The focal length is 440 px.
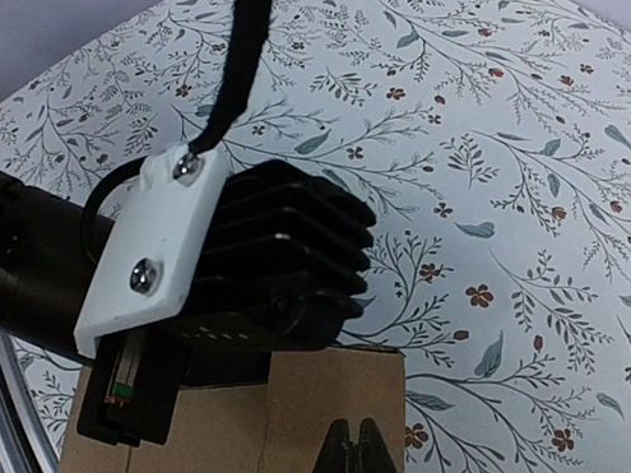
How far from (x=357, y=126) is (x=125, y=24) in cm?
39.3

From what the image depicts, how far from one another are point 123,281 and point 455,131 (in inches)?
11.99

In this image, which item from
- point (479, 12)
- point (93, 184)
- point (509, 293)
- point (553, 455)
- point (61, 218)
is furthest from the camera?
point (479, 12)

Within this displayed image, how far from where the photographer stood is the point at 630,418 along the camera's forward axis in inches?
7.84

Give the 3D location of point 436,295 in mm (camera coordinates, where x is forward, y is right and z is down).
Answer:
(263, 75, 37)

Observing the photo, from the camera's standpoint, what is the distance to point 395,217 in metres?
0.297

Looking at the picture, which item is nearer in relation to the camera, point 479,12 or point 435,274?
point 435,274

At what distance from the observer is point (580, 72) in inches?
14.23

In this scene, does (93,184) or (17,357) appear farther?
(93,184)

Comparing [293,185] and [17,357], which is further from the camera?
[17,357]

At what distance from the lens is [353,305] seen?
0.078 metres

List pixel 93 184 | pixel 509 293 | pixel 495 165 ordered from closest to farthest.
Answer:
pixel 509 293
pixel 495 165
pixel 93 184

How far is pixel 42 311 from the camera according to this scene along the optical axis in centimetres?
12.4

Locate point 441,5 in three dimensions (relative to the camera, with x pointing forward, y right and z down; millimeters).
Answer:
(445, 146, -270)

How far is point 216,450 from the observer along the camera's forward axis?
0.213m

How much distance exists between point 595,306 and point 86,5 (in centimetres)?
68.4

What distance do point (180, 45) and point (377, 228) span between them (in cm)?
33.5

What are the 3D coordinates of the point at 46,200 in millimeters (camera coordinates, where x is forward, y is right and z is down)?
(137, -97, -11)

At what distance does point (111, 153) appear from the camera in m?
0.369

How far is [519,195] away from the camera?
293mm

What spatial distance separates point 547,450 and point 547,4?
1.652 feet

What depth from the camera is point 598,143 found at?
0.311m

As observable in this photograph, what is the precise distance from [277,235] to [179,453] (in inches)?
7.90
